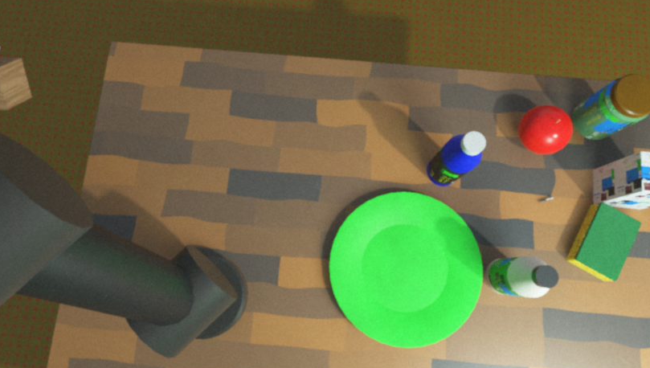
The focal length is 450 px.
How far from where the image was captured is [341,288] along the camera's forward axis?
2.355 ft

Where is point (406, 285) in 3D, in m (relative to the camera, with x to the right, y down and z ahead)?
(0.133, 0.165, 0.729)

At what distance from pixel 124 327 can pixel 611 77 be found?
180.3cm

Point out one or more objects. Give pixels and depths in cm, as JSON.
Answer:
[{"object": "box", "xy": [631, 181], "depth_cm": 66.8}, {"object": "plate", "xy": [406, 269], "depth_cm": 73.4}, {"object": "jar", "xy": [615, 106], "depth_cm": 67.9}, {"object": "sponge", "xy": [604, 242], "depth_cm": 71.6}]

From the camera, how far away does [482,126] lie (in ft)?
2.585

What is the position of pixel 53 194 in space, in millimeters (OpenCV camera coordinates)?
(-199, 7, 330)

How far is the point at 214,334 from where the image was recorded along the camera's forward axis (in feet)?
2.246

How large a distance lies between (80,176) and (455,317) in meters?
1.418

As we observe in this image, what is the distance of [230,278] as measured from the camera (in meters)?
0.701

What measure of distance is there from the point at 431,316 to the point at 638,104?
1.465 ft

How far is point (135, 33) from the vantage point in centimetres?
171.3

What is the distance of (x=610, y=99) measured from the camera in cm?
68.8

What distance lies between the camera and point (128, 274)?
16.78 inches

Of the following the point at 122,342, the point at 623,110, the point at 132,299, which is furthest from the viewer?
the point at 122,342

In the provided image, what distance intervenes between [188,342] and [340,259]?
0.867ft

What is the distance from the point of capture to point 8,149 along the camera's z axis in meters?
0.325

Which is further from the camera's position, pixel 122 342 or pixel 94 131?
pixel 94 131
